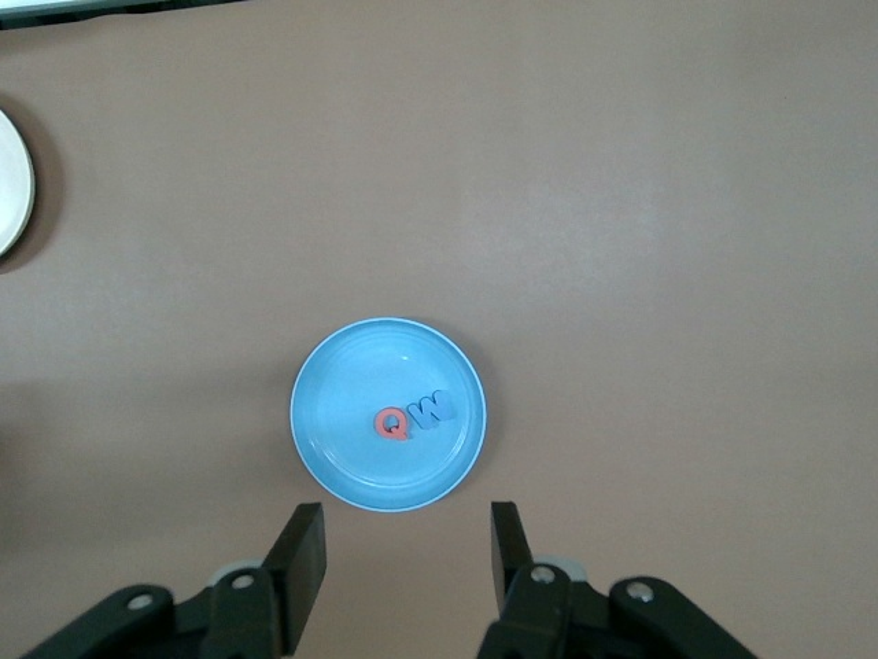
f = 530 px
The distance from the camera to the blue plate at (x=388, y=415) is 0.55 m.
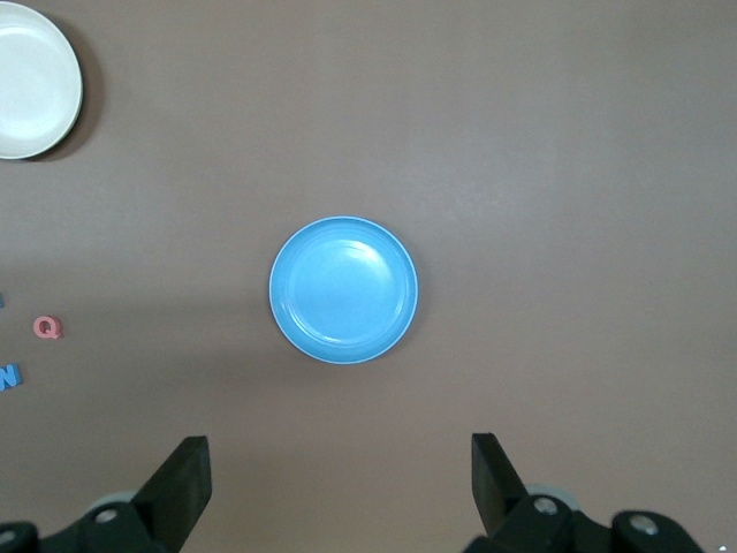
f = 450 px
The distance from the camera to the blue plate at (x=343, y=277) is 0.61 m.
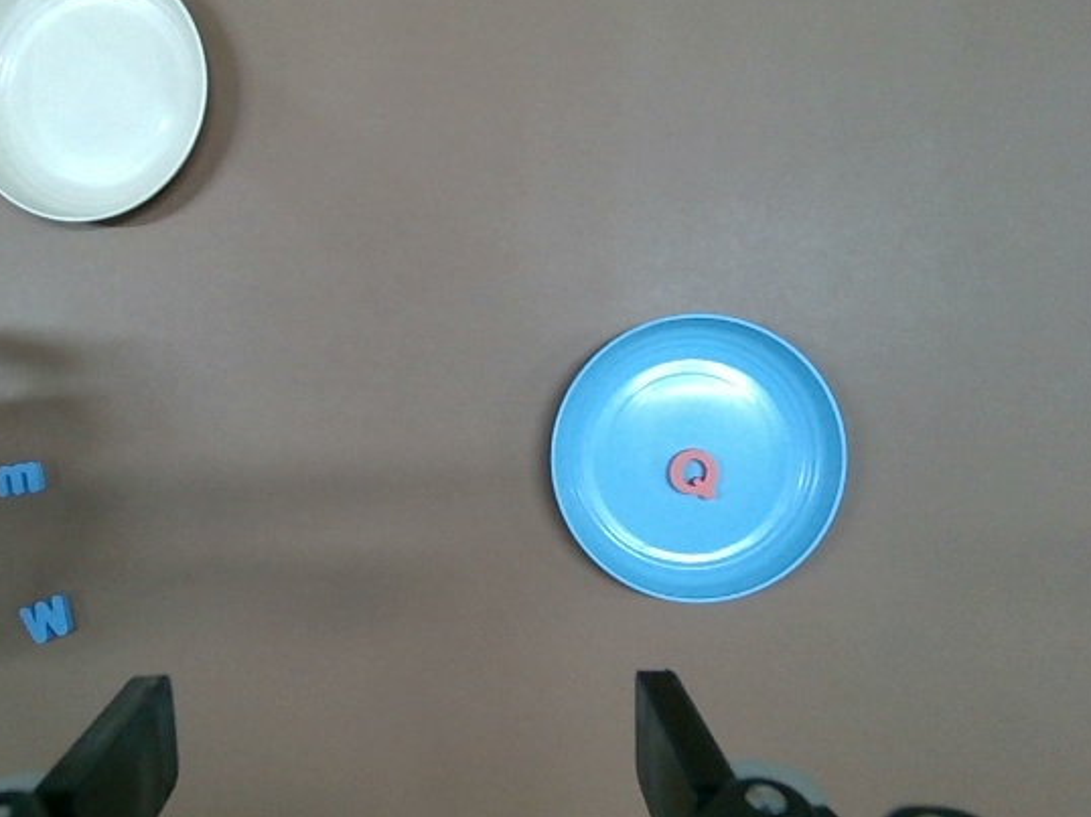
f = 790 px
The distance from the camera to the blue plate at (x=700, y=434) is 0.55 m.
